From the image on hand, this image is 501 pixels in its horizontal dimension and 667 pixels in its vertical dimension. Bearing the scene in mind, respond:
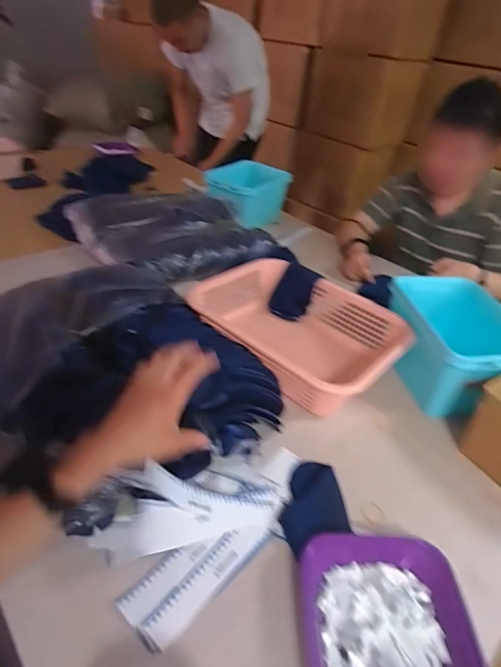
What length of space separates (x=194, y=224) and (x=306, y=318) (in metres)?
0.402

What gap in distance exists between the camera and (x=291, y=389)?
713mm

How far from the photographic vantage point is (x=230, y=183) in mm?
1323

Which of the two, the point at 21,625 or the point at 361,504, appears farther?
the point at 361,504

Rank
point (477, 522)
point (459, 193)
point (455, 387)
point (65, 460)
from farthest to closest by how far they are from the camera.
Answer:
point (459, 193) > point (455, 387) > point (477, 522) > point (65, 460)

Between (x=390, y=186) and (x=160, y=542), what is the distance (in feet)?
4.198

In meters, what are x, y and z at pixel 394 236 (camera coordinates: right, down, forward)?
(0.497, -0.334, 1.420)

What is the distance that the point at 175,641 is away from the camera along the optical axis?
1.478ft

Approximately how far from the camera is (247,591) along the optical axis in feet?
1.641

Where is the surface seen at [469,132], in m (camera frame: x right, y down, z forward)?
(0.630, -0.579, 1.187)

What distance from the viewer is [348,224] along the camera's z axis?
1.443 meters

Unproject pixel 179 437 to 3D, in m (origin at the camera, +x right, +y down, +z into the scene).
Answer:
(-0.081, 0.118, 0.468)

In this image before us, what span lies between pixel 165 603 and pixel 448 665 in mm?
318

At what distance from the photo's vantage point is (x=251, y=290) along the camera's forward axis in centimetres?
96.3

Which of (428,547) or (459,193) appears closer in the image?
(428,547)

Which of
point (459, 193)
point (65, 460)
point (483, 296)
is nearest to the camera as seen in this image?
point (65, 460)

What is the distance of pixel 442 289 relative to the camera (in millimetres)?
863

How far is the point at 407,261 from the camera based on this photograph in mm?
1431

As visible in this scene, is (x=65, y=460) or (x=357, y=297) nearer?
(x=65, y=460)

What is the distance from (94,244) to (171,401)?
72.9 centimetres

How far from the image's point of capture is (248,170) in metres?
1.365

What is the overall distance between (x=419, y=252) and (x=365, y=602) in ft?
3.872

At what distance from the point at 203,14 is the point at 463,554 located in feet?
6.468
